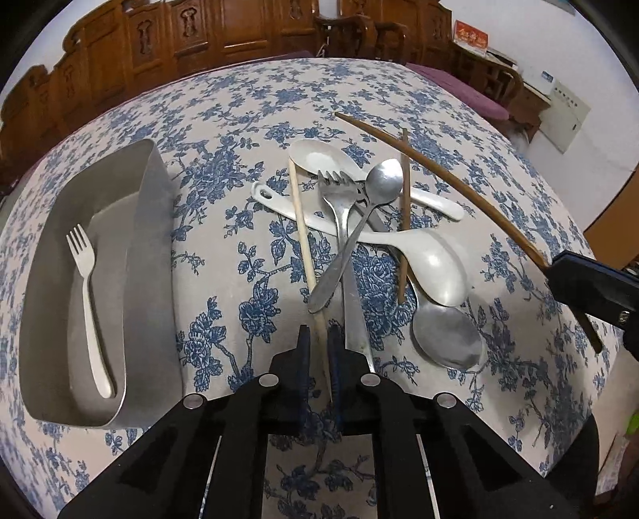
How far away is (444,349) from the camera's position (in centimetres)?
13.0

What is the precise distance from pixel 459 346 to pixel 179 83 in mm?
667

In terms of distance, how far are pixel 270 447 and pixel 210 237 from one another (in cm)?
14.3

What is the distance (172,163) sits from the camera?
0.208m

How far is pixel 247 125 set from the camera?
0.796ft

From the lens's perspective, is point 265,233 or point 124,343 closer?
point 124,343

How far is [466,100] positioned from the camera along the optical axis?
2.099ft

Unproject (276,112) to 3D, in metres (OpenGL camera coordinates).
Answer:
(-0.054, 0.200, -0.259)

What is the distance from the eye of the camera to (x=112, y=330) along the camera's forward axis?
124mm

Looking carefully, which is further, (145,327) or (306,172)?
(306,172)

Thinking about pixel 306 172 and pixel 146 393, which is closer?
pixel 146 393

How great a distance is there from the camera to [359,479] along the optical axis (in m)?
0.096

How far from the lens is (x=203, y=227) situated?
0.553ft

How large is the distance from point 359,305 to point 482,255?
11.8 centimetres

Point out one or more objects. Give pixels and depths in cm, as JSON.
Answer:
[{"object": "tablecloth", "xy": [439, 120], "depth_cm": 28.6}, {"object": "pale chopstick", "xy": [302, 228], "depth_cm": 16.3}, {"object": "metal tray", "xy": [156, 256], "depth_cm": 12.8}]

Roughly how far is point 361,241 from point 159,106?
452 millimetres

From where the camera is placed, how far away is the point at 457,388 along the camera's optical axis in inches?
4.76

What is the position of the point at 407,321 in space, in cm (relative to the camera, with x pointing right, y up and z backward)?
(5.4, -3.0, -14.2)
